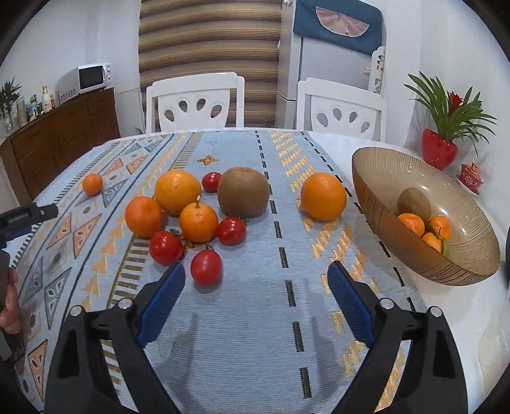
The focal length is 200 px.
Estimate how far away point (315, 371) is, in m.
0.104
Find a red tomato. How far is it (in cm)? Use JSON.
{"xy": [206, 267], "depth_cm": 15.0}
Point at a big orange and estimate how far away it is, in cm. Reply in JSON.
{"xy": [324, 196], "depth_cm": 20.5}
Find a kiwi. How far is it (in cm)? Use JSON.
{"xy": [244, 192], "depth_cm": 20.4}
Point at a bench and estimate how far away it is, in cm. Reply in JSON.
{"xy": [249, 334], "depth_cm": 12.9}
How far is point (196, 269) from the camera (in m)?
0.149
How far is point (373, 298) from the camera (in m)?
0.071
